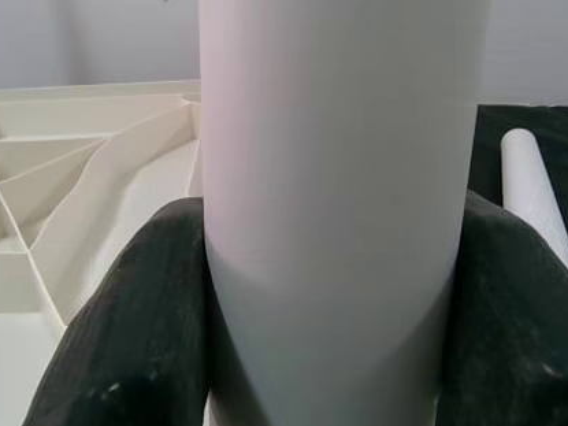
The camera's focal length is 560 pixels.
Of the pair the spot at (559, 151) and the spot at (286, 192), the one farther out is the spot at (559, 151).
The range from the camera to the spot at (490, 233) is 71 mm.
The z-distance from the camera to the spot at (178, 334) is 62 mm.
The distance from the camera to the spot at (330, 219) is 63 mm.
Of the spot at (412, 251) and the spot at (14, 118), the one sitting further away is the spot at (14, 118).
Going straight from the spot at (490, 233) to the spot at (178, 334) covers 40 mm.
Straight-line distance, the spot at (286, 192) to the spot at (559, 151): 479 mm.
